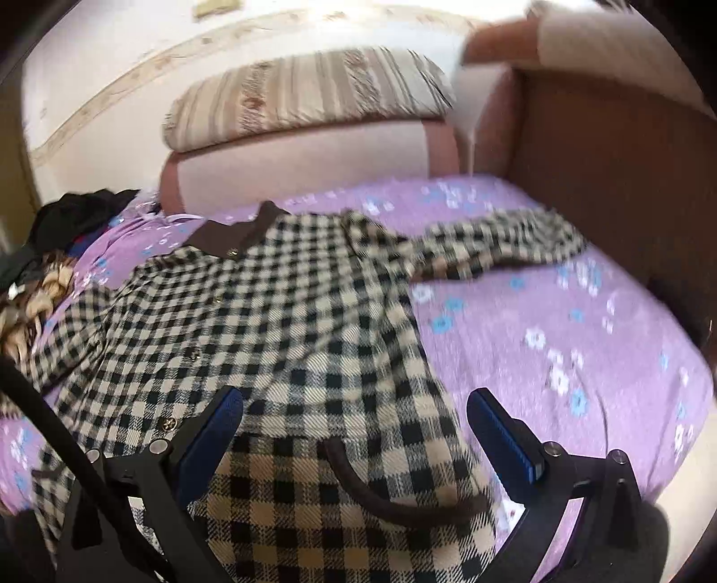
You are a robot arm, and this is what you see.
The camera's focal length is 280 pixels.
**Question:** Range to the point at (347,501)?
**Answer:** 5 in

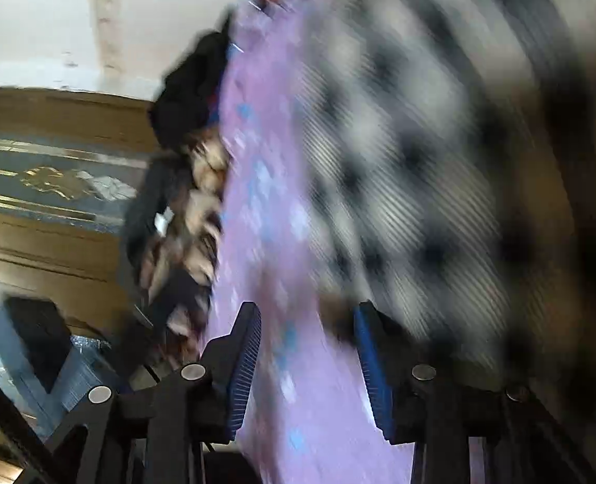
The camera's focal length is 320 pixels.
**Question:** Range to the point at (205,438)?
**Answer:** 3 in

